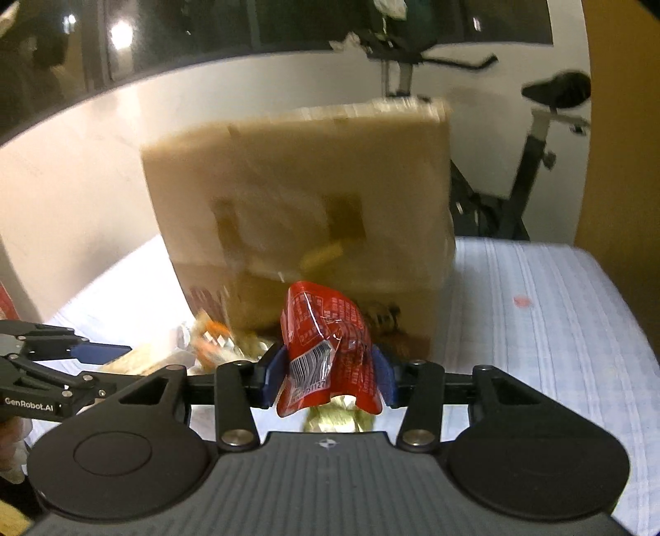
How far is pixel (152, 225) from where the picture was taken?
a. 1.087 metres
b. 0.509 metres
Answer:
a.
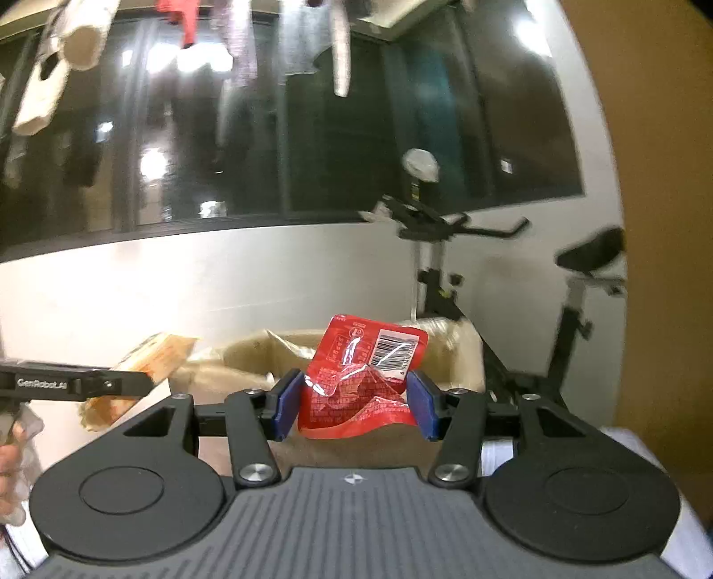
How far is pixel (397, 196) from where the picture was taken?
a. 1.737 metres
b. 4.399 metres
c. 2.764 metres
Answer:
a.
